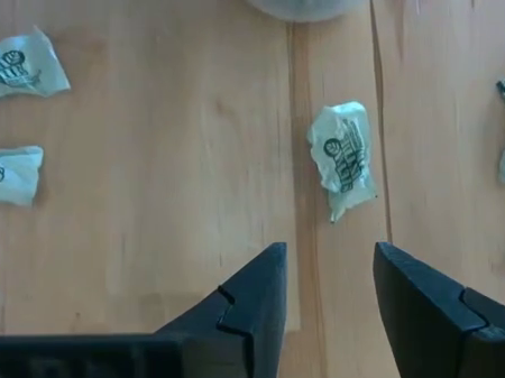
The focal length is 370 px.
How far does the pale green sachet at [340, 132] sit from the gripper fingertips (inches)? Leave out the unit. 3.0
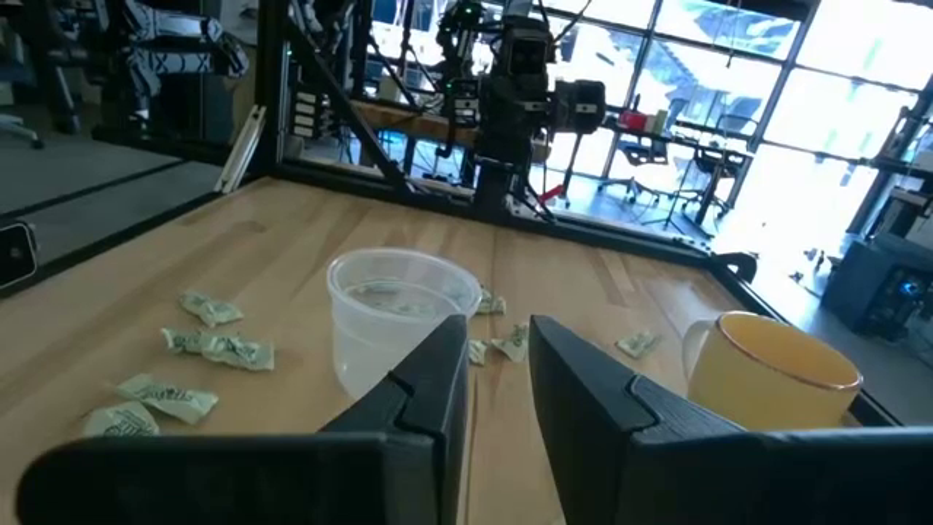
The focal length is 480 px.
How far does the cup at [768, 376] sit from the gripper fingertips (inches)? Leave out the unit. 9.8
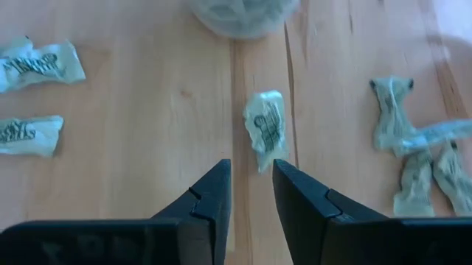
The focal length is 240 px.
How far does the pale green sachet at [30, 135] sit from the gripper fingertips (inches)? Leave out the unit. 5.9
